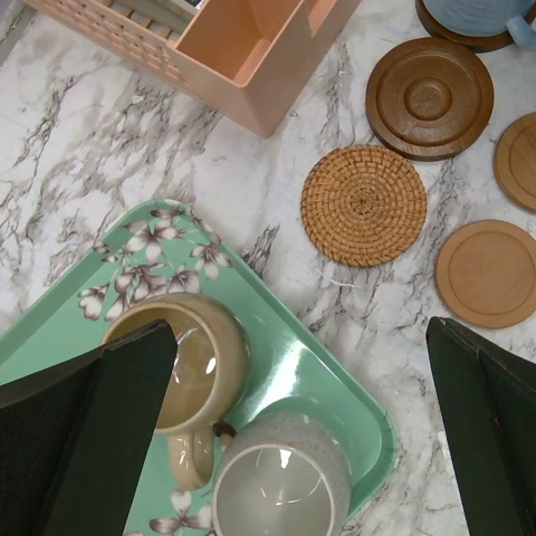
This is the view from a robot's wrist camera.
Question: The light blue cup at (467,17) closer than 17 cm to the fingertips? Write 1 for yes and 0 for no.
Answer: 0

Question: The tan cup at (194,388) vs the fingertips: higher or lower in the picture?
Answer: lower

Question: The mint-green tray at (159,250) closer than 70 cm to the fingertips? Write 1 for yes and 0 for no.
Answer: 1

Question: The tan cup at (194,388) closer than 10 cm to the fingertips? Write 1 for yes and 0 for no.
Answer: 0

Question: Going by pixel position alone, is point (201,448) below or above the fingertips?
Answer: below

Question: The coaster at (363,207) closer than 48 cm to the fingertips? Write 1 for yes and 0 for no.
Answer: 1

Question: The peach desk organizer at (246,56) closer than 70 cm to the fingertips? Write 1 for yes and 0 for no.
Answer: 1

